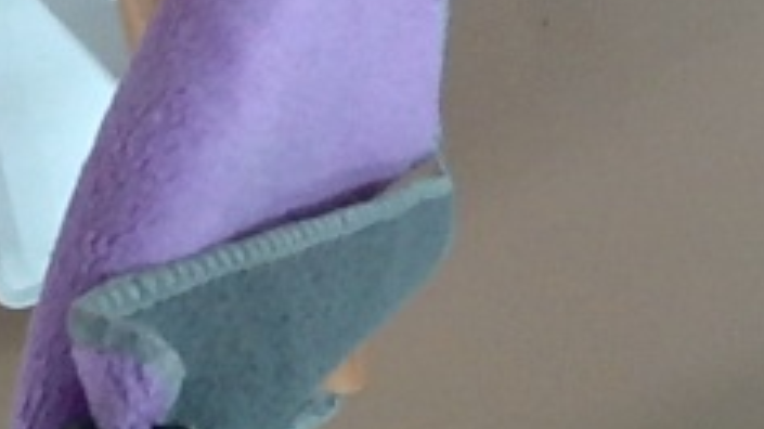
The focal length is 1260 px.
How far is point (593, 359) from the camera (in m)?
0.528
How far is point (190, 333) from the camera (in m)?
0.161
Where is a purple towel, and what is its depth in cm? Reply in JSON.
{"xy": [274, 99], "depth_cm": 18.8}
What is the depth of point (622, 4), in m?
0.468
